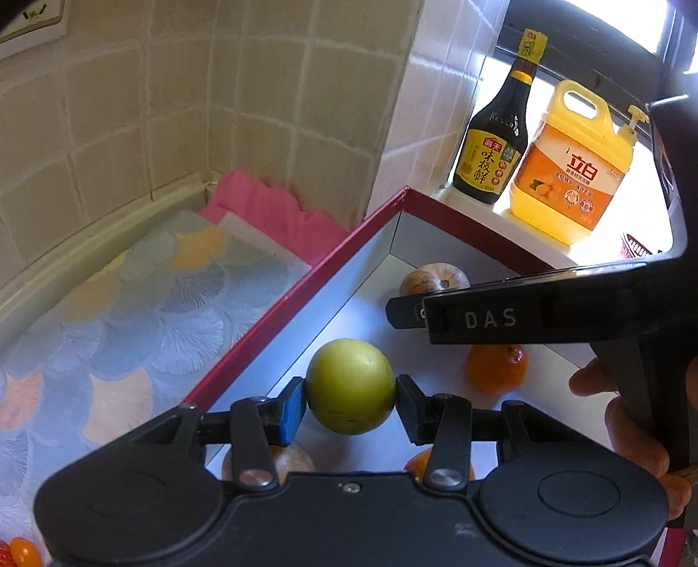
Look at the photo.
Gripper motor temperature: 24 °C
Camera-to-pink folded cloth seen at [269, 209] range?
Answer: 268 millimetres
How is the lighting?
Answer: Bright window light at upper right, dimmer elsewhere.
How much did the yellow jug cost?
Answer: I can't tell the jug's price from the photo.
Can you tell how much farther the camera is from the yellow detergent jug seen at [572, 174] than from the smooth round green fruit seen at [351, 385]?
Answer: 204 millimetres
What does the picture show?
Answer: A black gripper holds a round green fruit over a red-rimmed white box with other fruit in it, near a tiled wall, a dark bottle and a yellow jug.
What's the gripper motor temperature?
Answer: The gripper motor is at 24 °C.
